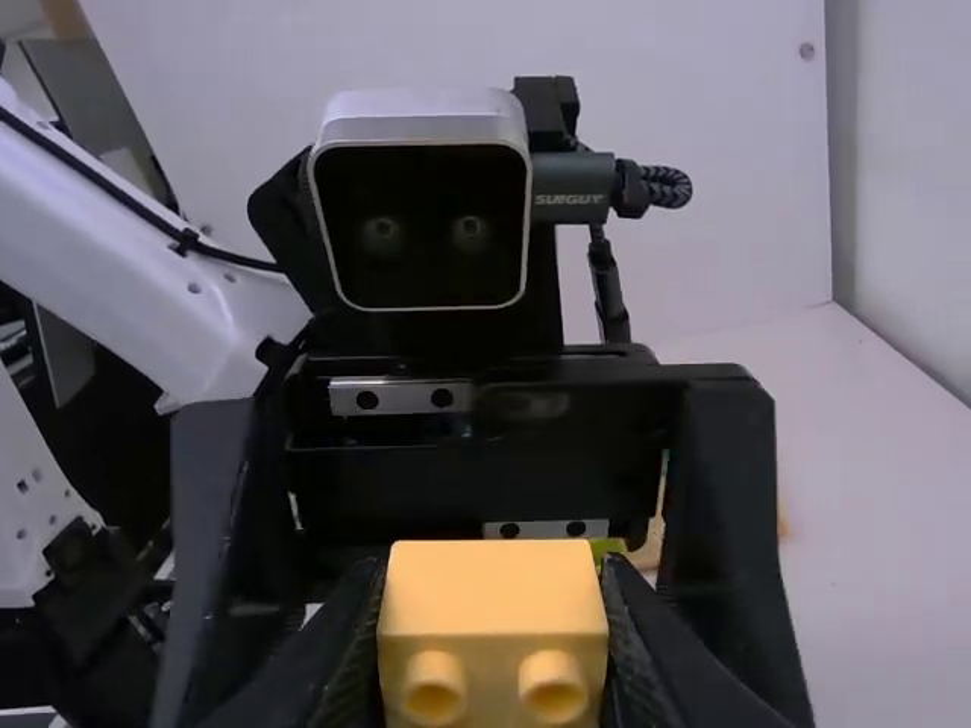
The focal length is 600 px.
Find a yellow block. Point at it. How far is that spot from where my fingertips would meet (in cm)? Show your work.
Where the fingertips would meet: at (491, 589), depth ≈ 9.5 cm
Yellow block: at (492, 593), depth ≈ 8.4 cm
Forward = object depth − fingertip depth = 8.4 − 9.5 = -1.1 cm
Right of the fingertips ≈ 0.0 cm
Down from the fingertips ≈ -0.3 cm
Straight-line distance = √(forward² + right² + down²) = √((-1.1)² + 0.0² + (-0.3)²) = 1.1 cm
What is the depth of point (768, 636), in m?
0.098
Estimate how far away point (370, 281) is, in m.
0.121
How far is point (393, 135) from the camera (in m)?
0.106
